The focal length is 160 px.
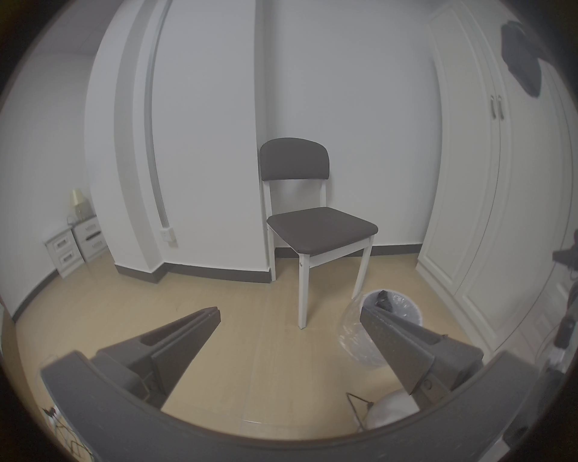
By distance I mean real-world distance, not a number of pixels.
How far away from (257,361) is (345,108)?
53.79 inches

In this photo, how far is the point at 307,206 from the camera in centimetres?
100.7

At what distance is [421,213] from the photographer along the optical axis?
991 millimetres

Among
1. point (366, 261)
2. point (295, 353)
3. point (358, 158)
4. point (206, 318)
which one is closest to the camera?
point (206, 318)

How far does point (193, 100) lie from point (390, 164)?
3.931 ft

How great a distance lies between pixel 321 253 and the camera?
47.5cm

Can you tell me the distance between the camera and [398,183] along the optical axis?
0.919 meters

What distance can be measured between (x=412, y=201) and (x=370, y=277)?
652 mm

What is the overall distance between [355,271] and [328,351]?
1.945 ft

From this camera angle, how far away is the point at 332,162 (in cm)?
90.2

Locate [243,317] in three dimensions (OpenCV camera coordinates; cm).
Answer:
(-22.3, 42.6, 69.7)

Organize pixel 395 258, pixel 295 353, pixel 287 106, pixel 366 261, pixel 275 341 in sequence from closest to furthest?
1. pixel 295 353
2. pixel 275 341
3. pixel 366 261
4. pixel 287 106
5. pixel 395 258

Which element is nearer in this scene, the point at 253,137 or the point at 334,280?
the point at 253,137

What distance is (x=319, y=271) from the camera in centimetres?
101.9

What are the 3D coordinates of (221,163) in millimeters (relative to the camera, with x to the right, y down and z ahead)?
(-318, -319, 665)

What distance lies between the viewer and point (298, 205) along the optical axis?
1010mm

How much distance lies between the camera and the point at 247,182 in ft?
2.285

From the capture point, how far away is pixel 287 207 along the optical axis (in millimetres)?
1019

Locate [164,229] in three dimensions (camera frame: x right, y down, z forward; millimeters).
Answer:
(-767, -15, 801)

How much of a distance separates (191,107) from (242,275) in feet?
3.154

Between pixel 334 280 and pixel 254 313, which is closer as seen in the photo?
pixel 254 313

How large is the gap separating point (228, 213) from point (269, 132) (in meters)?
0.545

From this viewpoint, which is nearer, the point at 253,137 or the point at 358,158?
the point at 253,137
